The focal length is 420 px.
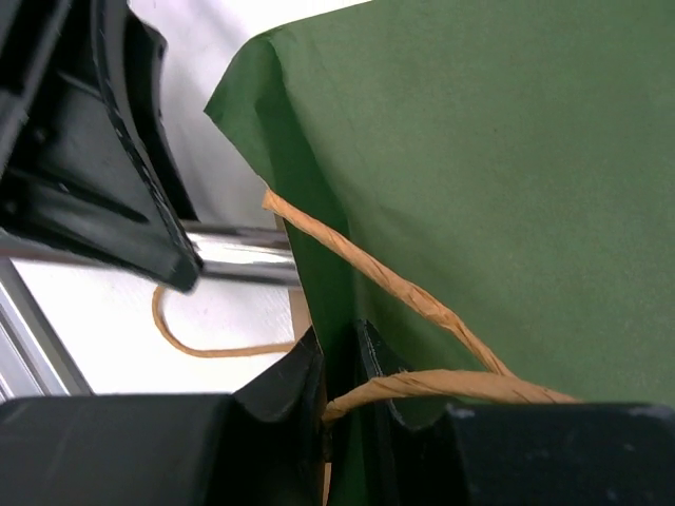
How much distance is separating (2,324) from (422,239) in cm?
31.4

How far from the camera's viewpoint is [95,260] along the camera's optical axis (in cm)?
17.0

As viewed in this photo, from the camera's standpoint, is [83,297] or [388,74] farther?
[83,297]

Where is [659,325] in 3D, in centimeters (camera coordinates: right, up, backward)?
(17.7, -3.7, -23.2)

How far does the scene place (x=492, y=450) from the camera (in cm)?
3.1

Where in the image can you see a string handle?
(406,294)

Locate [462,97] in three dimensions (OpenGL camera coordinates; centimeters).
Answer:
(6.9, 9.6, -24.4)

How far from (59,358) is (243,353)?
5.63 inches

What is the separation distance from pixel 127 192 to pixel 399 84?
0.164 metres

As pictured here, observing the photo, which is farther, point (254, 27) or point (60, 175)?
point (254, 27)

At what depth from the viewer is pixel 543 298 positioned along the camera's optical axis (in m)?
0.239

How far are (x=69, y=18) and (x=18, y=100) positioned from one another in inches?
1.34

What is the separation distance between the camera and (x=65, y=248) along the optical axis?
0.165m

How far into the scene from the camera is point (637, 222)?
0.234 meters

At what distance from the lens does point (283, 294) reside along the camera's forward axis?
0.900ft

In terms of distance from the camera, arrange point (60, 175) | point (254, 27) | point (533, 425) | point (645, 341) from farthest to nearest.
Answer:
point (254, 27)
point (645, 341)
point (60, 175)
point (533, 425)

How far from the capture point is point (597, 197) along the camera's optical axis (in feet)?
0.775

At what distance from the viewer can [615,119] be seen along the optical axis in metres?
0.234
